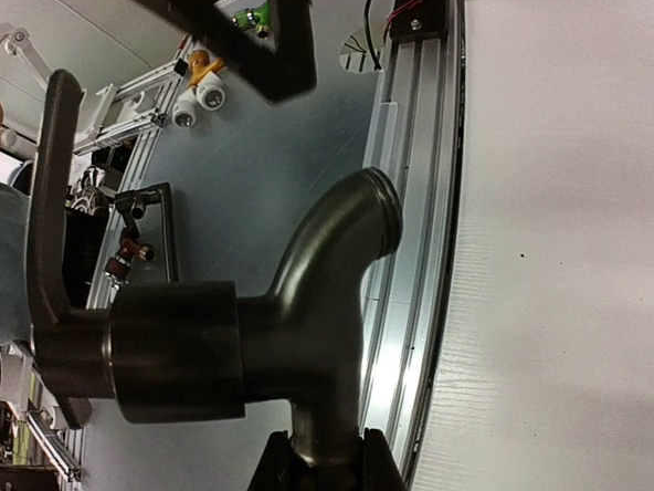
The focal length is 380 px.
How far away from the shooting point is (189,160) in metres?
0.544

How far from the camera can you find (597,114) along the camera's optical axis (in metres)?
0.280

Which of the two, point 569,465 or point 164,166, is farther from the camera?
point 164,166

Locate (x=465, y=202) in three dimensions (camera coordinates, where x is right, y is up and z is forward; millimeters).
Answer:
(123, 38, 322)

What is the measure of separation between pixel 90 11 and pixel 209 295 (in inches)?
69.60

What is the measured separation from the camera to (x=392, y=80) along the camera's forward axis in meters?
0.393

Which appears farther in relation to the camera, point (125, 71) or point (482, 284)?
point (125, 71)

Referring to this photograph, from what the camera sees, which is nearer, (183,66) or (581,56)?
(581,56)

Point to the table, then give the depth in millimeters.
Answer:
(579, 263), 259 millimeters

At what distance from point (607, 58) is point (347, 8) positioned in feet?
1.170

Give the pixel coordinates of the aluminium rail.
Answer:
(419,208)

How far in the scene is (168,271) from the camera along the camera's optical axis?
0.460 meters

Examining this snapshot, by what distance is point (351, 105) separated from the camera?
0.414m

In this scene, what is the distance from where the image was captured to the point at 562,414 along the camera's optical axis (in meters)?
0.231

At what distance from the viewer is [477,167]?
1.072ft

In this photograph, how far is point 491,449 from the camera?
0.815 feet

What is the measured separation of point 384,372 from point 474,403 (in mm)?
79

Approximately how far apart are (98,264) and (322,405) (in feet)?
2.184

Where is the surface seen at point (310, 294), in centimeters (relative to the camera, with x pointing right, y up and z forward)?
(-0.3, -0.9, 7.0)
